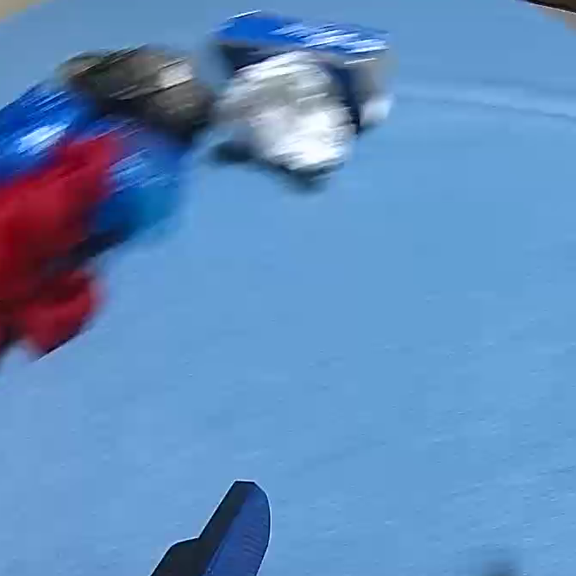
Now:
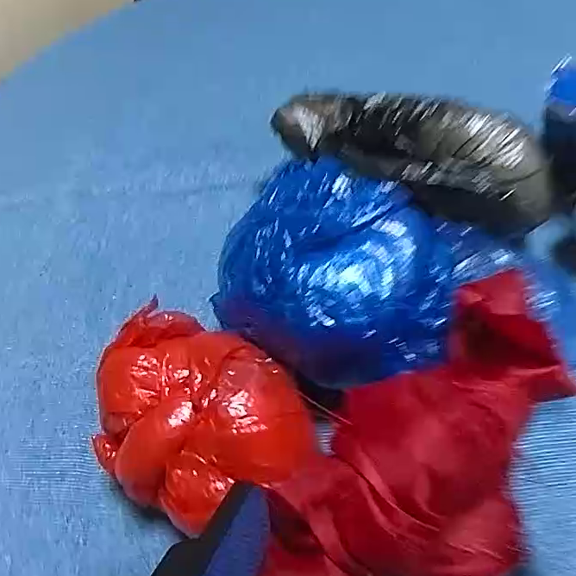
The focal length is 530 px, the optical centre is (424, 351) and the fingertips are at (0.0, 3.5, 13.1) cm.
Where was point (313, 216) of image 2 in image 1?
[22, 110]
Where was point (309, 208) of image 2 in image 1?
[22, 107]
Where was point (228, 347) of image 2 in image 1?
out of view
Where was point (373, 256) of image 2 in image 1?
[39, 129]
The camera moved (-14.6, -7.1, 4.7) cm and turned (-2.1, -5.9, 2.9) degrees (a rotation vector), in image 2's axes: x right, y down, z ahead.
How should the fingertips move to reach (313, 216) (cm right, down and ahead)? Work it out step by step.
In image 1: (22, 110)
Lens distortion: too large to triangulate
Depth ≈ 14.0 cm
Right of the camera ≈ -3.1 cm
Down from the camera ≈ -3.7 cm
Offset = (right, down, depth) − fingertips = (-3.1, -3.7, 14.0) − (0.0, 3.5, 13.1) = (-3.1, -7.2, 0.9) cm
If I closed now, would that point be between the fingertips? no
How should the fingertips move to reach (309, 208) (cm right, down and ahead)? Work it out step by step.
In image 1: (22, 107)
Lens distortion: too large to triangulate
Depth ≈ 14.1 cm
Right of the camera ≈ -3.2 cm
Down from the camera ≈ -4.0 cm
Offset = (right, down, depth) − fingertips = (-3.2, -4.0, 14.1) − (0.0, 3.5, 13.1) = (-3.2, -7.5, 1.0) cm
If I closed now, would that point be between the fingertips? no
